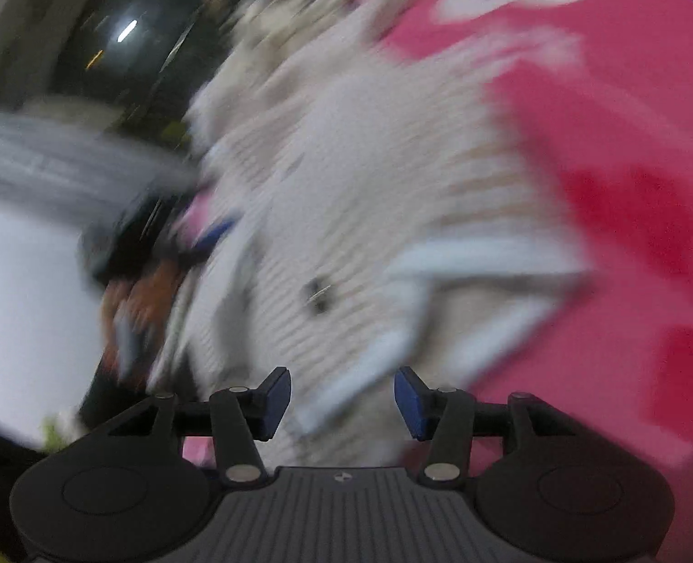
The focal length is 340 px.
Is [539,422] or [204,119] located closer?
[539,422]

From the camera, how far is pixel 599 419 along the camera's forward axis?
0.104 m

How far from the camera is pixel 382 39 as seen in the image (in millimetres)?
341

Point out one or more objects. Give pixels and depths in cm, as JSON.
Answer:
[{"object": "bright pink patterned bed cover", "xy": [620, 173], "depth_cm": 11.7}]

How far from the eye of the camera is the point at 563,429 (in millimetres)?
66

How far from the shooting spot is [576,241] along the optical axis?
0.133 m

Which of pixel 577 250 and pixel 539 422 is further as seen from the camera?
pixel 577 250

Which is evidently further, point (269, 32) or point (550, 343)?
point (269, 32)

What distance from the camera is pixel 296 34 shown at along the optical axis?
482 mm

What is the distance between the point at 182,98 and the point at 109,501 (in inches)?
140.02

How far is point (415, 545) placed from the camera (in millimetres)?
39

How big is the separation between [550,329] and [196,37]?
3594 millimetres

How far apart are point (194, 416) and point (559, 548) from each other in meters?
0.092

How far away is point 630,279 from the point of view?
10.7cm

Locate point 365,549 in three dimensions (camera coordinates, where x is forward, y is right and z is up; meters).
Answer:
(0.038, 0.003, -0.039)

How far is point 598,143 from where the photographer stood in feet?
0.418

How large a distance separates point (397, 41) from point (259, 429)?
40.2 centimetres

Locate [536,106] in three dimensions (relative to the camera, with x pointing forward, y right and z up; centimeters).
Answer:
(16.2, 11.5, 10.7)
